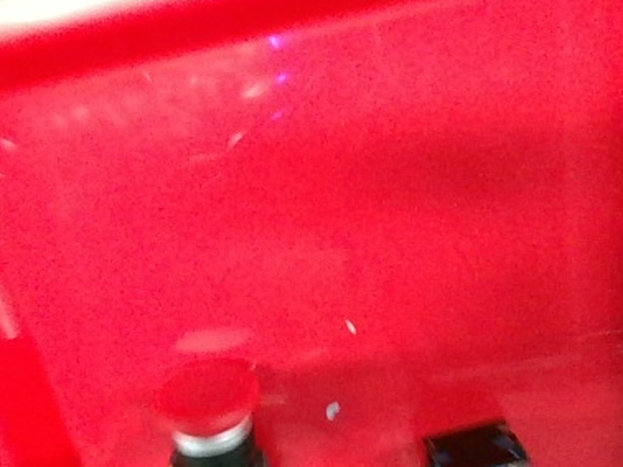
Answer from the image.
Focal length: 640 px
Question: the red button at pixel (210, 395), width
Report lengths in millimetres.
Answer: approximately 40 millimeters

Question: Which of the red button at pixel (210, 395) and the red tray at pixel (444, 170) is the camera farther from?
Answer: the red button

